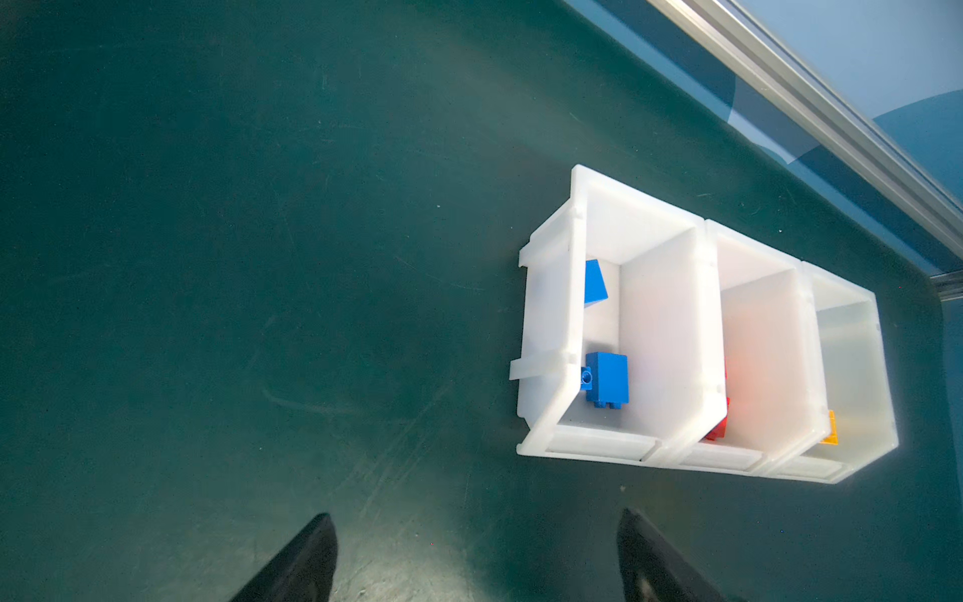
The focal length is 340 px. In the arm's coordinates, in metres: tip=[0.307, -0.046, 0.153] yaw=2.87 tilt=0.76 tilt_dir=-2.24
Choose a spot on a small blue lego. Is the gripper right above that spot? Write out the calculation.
Small blue lego: pixel (607, 364)
Spot straight below the gripper: (396, 452)
Gap right in the image: about 0.164 m
Gap up in the image: about 0.058 m
Image right, in the arm's axes = (cos(yaw), sin(yaw)) = (cos(2.87), sin(2.87)) = (-0.963, 0.268)
Image up, in the arm's axes = (-sin(yaw), cos(yaw)) = (-0.268, -0.963)
Move = gap right * image right + gap up * image up = 0.164 * (-0.963, 0.268) + 0.058 * (-0.268, -0.963) = (-0.173, -0.012) m
Goal = tip + move = (0.307, -0.046) + (-0.173, -0.012) = (0.134, -0.058) m
Length of the move = sqrt((-0.173)^2 + (-0.012)^2) = 0.173 m
Lined up (within 0.02 m)? 0.173 >= 0.02, so no
